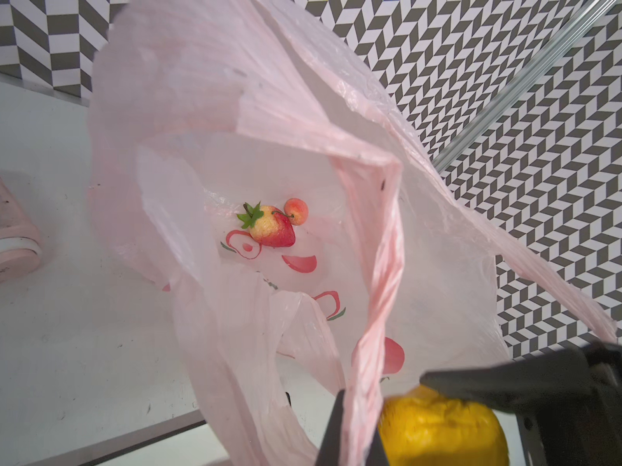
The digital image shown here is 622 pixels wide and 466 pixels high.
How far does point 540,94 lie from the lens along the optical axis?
22.04 inches

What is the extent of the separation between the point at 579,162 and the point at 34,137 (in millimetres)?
879

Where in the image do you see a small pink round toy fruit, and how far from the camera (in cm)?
(296, 211), 41.7 cm

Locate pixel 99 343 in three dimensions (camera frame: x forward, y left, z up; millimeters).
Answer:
(246, 185, -92)

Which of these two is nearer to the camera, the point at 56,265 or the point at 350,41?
the point at 56,265

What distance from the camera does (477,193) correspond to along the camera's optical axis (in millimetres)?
659

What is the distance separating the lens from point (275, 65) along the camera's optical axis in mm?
80

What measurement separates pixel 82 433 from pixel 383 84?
589mm

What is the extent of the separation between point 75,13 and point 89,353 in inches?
13.15

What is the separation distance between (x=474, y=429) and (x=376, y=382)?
9.5cm

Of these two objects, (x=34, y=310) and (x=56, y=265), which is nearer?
(x=34, y=310)

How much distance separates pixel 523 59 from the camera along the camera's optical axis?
1.785 feet

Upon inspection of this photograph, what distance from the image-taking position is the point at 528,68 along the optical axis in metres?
0.559

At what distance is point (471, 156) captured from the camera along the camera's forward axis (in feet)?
2.213

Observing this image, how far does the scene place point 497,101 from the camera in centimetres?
60.6

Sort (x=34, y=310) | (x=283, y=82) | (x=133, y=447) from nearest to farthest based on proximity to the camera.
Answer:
(x=283, y=82), (x=133, y=447), (x=34, y=310)

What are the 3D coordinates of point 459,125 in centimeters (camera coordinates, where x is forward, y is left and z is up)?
(64.4, -38.2, 25.7)

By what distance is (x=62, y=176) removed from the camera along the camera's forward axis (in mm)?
316
